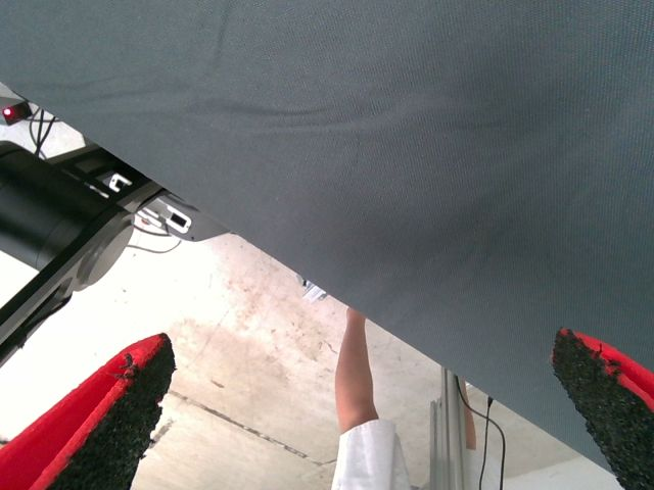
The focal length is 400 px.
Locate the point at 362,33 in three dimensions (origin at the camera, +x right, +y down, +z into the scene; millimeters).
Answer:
(13, -87, 155)

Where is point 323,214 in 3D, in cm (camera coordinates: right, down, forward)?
(-0.4, -2.0, 21.1)

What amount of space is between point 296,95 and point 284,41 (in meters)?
0.022

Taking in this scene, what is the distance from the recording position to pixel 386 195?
19.8 centimetres

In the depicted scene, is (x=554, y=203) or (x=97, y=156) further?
(x=97, y=156)

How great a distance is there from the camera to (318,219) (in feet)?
0.702

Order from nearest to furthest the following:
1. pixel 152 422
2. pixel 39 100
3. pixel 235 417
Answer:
pixel 152 422, pixel 39 100, pixel 235 417

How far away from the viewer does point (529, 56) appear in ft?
0.492

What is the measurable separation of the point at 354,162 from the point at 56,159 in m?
0.517

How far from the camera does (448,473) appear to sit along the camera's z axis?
0.889 meters

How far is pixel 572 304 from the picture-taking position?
0.715 feet

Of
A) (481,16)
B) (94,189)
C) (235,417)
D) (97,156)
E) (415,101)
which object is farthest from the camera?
(235,417)

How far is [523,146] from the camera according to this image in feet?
0.561

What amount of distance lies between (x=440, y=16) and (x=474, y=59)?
21 mm

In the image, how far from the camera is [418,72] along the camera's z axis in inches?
6.32

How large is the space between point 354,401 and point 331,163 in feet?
3.042

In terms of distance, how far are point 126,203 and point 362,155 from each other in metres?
0.446

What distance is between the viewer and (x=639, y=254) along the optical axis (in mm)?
192

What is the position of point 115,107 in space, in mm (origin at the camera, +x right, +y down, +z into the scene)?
(-106, -72, 193)

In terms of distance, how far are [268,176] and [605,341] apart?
21.6 centimetres

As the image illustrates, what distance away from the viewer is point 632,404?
7.2 cm

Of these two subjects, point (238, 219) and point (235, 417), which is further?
point (235, 417)

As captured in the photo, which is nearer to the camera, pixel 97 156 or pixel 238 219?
pixel 238 219
